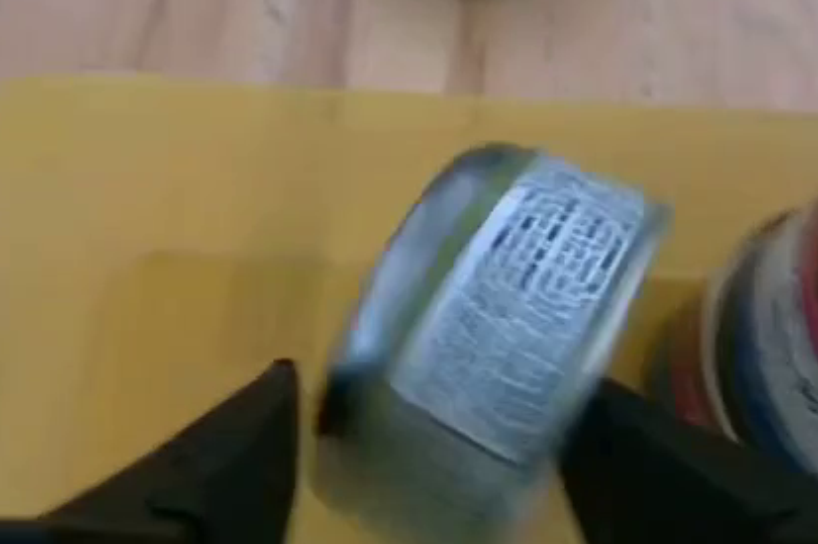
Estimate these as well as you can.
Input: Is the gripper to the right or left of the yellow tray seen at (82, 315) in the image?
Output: Right.
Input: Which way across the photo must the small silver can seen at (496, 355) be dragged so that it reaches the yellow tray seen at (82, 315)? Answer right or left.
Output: Left.
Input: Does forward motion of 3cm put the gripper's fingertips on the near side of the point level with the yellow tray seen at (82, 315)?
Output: Yes.
